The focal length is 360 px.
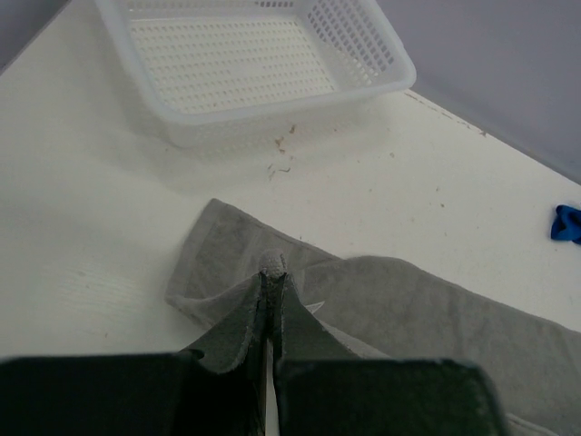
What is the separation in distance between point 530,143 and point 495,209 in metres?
0.217

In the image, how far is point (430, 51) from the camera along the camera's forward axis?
0.588 meters

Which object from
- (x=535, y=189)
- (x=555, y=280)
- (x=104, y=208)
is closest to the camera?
(x=104, y=208)

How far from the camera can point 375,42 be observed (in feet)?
1.587

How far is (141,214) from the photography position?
36.3 cm

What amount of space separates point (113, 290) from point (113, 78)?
0.815 ft

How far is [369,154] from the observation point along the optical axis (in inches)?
20.43

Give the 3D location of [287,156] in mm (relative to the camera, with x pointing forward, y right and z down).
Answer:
(461, -12, -83)

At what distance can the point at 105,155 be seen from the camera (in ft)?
1.219

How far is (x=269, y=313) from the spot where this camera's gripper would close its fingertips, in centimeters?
4.5

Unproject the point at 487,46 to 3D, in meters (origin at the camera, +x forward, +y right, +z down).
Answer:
(0.559, 0.306, -0.278)

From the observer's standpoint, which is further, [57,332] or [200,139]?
[200,139]

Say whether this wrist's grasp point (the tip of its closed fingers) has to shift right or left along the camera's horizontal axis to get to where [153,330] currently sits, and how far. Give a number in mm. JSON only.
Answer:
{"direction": "left", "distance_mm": 125}

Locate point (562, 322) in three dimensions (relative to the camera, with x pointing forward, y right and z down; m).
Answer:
(0.544, 0.414, 0.157)

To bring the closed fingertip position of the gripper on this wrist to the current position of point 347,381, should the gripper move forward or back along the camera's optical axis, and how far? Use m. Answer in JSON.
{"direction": "back", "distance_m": 0.116}

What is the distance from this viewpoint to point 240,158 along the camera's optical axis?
0.433 meters

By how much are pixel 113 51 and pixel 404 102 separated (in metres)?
0.439

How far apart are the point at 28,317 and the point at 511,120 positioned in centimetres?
78.1

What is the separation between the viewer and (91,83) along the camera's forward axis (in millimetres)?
396

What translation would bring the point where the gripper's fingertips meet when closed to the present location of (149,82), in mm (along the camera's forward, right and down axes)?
(157, -120, -145)

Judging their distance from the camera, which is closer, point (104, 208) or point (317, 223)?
point (104, 208)

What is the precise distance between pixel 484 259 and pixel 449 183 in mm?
127

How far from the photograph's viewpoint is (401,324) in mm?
431

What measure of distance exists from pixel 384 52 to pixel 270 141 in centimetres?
19.9

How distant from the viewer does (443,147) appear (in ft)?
1.939

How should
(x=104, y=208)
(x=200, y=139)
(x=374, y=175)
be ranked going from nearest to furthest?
1. (x=104, y=208)
2. (x=200, y=139)
3. (x=374, y=175)

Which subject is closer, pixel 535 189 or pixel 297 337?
pixel 297 337
